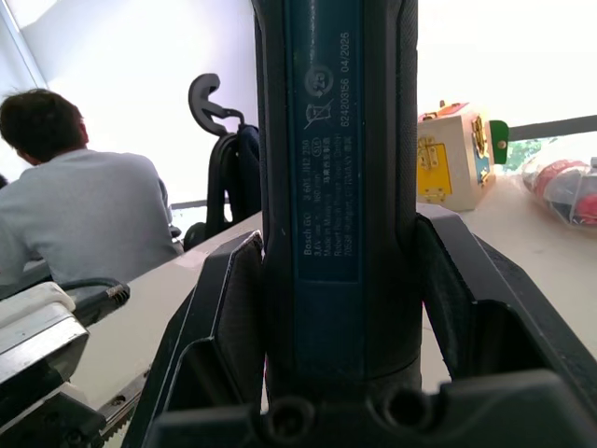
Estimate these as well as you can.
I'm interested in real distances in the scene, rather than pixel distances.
<question>How distant is the spot at x=34, y=220 from the spot at x=527, y=414?</question>
<answer>1.189 metres</answer>
<question>I'd like the distance from the camera to the spot at x=263, y=320.</question>
<answer>0.086 metres</answer>
<question>What's the range from the camera to the spot at x=290, y=119?</question>
<answer>0.074 metres</answer>
